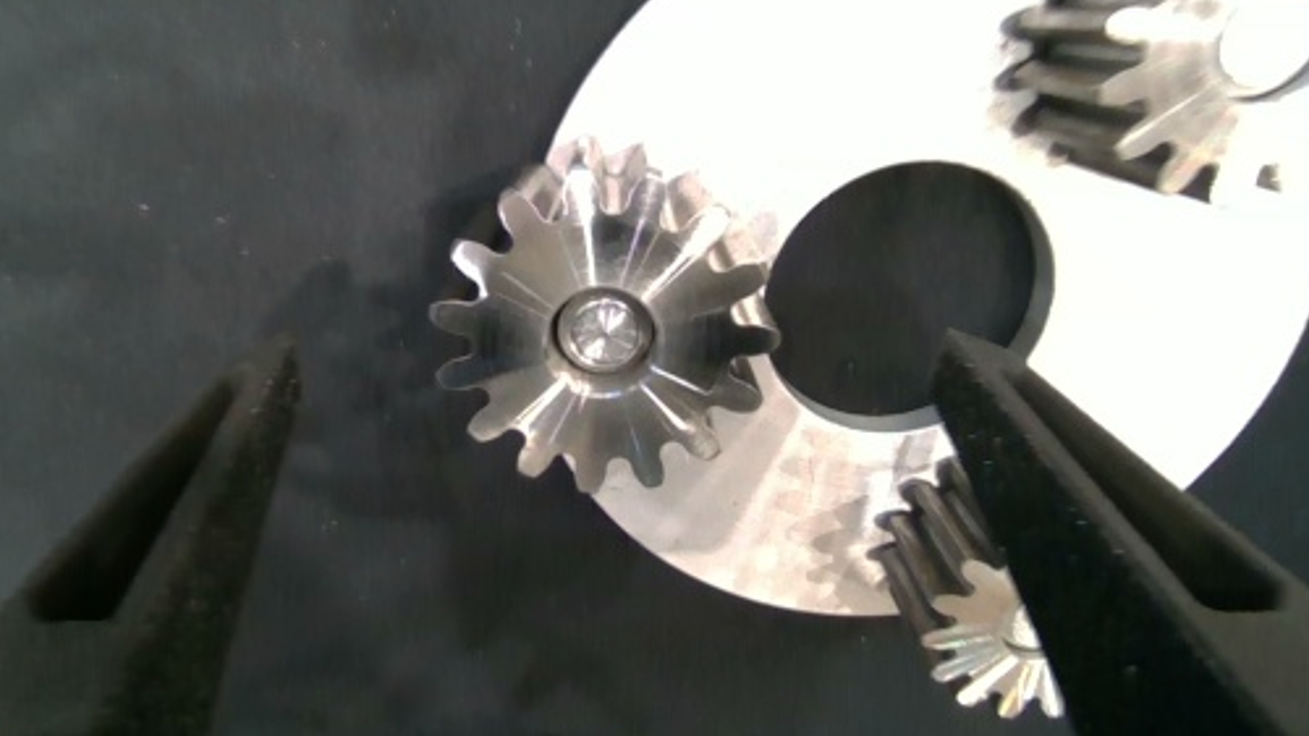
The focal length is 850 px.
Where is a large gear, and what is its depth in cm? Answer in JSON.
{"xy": [600, 328], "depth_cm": 11.8}
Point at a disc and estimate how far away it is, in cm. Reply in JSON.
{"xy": [1195, 320], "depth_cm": 14.9}
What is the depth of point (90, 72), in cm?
14.9
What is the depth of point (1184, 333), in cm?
15.1
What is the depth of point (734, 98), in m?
0.14
